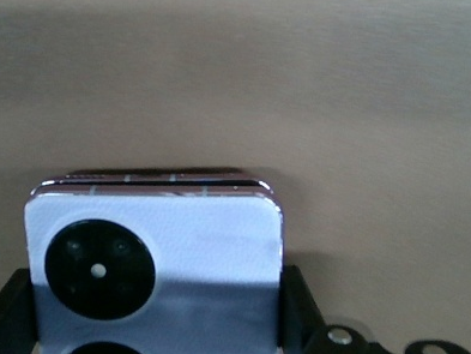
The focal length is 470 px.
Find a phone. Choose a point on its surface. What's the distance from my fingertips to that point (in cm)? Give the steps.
Where the fingertips would meet: pixel (158, 280), depth ≈ 16.4 cm
Phone: pixel (154, 285), depth ≈ 13.1 cm
Forward = object depth − fingertip depth = 13.1 − 16.4 = -3.3 cm
Right of the fingertips ≈ 0.1 cm
Down from the fingertips ≈ -1.0 cm
Total distance = √(forward² + right² + down²) = √((-3.3)² + 0.1² + (-1.0)²) = 3.4 cm
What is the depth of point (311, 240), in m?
0.144
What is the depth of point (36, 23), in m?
0.134
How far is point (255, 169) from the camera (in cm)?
13.9
